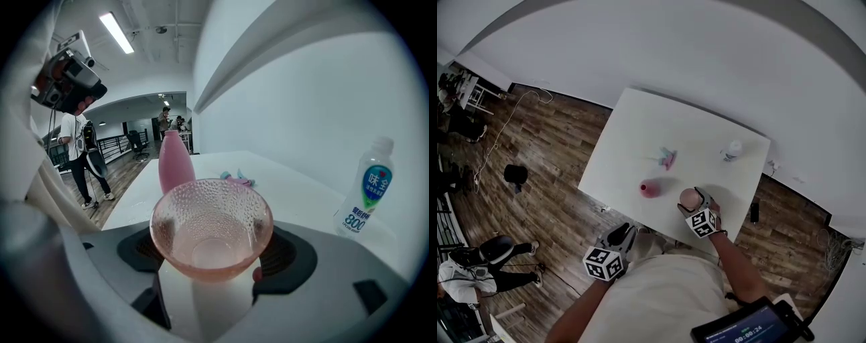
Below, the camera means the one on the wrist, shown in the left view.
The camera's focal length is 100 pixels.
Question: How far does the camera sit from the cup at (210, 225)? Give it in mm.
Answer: 98 mm

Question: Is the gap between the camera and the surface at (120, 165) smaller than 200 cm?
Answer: nope

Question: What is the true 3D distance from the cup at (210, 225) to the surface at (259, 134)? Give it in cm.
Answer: 66 cm

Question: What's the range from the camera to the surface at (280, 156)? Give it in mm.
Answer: 467 mm

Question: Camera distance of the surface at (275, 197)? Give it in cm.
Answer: 22 cm

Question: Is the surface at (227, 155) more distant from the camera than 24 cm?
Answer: yep

